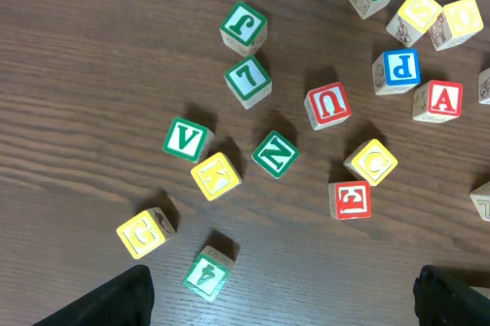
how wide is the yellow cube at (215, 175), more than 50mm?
no
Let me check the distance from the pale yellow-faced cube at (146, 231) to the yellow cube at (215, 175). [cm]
7cm
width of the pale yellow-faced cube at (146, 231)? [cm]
4cm
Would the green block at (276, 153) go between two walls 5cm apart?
yes
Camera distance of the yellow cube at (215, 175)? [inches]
10in
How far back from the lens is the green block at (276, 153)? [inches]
10in
